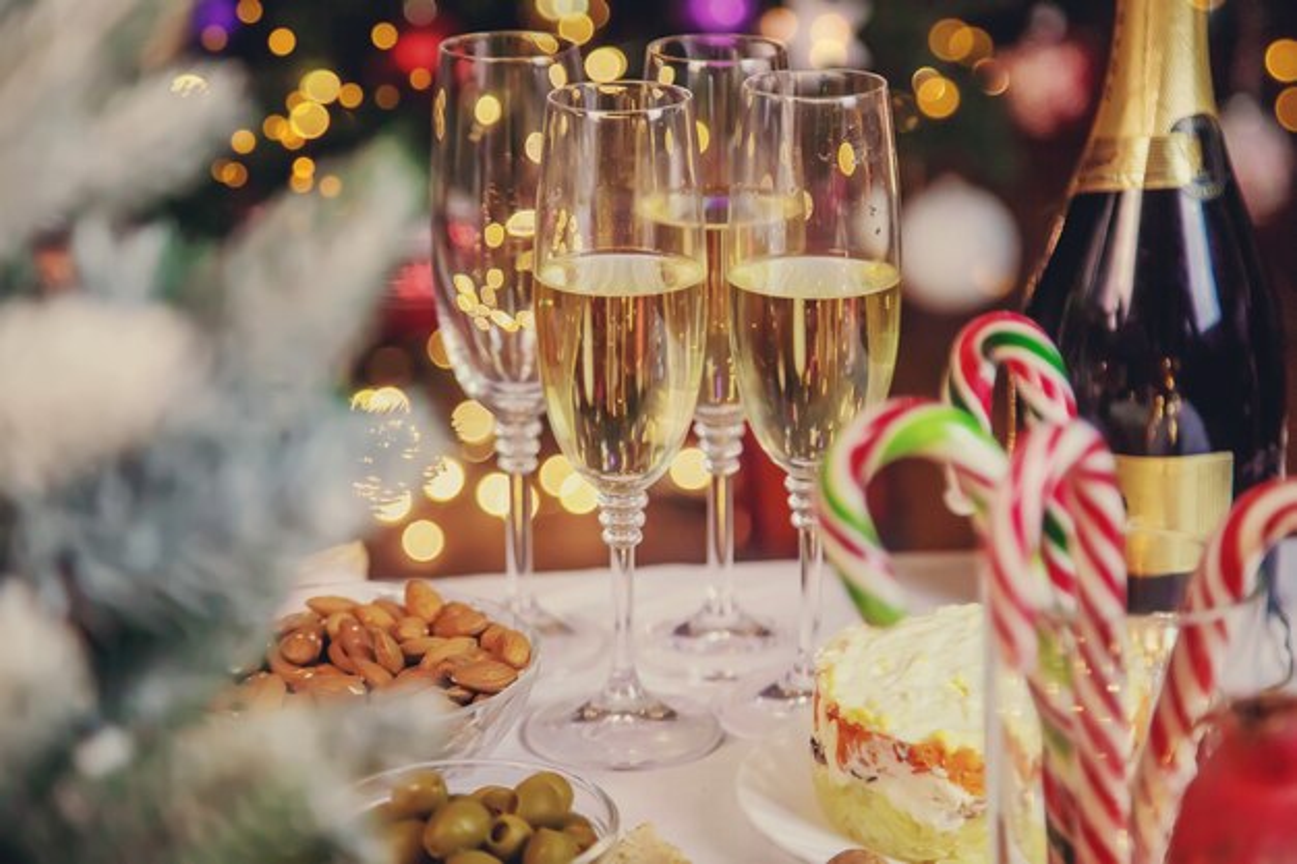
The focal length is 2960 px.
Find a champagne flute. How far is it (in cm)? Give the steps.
Location: (622, 367)
Opposite edges: (622, 81), (622, 765)
Span in pixels = 765 - 81 = 684 px
Actual span ≈ 21.9 cm
Depth = focal length * actual span / span in pixels = 2960 * 21.9 / 684 = 94.8 cm
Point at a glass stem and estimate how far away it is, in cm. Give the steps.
Location: (809, 577)
Opposite edges: (804, 469), (806, 693)
Span in pixels = sqrt((806 - 804)^2 + (693 - 469)^2) = 224 px
Actual span ≈ 7.7 cm
Depth = focal length * actual span / span in pixels = 2960 * 7.7 / 224 = 101.8 cm
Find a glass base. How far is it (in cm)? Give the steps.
Location: (622, 732)
Opposite edges: (523, 734), (719, 732)
Span in pixels = sqrt((719 - 523)^2 + (734 - 732)^2) = 196 px
Actual span ≈ 6.6 cm
Depth = focal length * actual span / span in pixels = 2960 * 6.6 / 196 = 99.7 cm
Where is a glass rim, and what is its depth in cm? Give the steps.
Location: (618, 112)
Opposite edges: (545, 100), (693, 98)
Span in pixels = sqrt((693 - 545)^2 + (100 - 98)^2) = 148 px
Actual span ≈ 4.7 cm
Depth = focal length * actual span / span in pixels = 2960 * 4.7 / 148 = 94.0 cm
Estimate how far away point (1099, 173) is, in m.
1.051
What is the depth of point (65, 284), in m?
0.597
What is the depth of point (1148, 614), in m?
0.717
